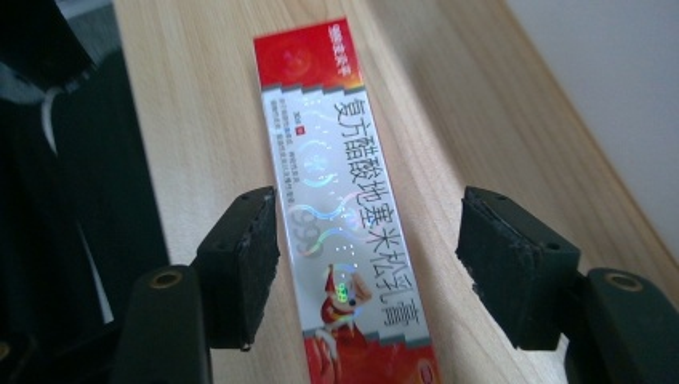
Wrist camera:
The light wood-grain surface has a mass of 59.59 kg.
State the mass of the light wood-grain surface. 59.59 kg
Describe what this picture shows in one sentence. A long red and silver box with Chinese writing lies on a light wood-grain surface between two black gripper fingers.
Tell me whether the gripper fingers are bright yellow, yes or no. No, they are black.
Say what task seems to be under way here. The gripper seems to be lining up to pick up the box.
By what amount is pixel (98, 220) deeper than pixel (529, 16)? Report lengths in centimetres. A rough figure will do. 6cm.
At what distance from the camera does pixel (76, 272) appear? Report lengths in centimetres. A rough figure will do. 21cm.
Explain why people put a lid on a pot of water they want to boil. A lid traps heat, so the water boils sooner.
What's the distance from my viewpoint to the carton at (333, 136)? Report lengths in centimetres. A rough figure will do. 13cm.
